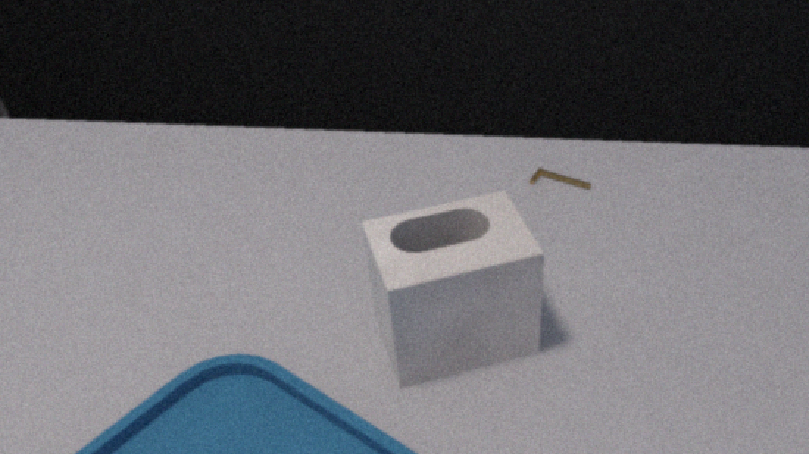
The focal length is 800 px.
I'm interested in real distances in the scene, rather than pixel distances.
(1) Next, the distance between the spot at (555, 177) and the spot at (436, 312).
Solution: about 164 millimeters
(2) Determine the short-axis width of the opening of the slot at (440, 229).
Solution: about 23 millimeters
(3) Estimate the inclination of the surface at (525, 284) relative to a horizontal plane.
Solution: about 90 degrees
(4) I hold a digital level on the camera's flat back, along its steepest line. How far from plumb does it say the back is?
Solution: about 39 degrees
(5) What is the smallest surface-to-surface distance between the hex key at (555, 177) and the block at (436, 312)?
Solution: about 87 millimeters
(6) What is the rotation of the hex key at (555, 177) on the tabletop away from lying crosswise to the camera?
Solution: about 32 degrees
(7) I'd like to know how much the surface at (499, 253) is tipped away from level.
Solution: about 0 degrees
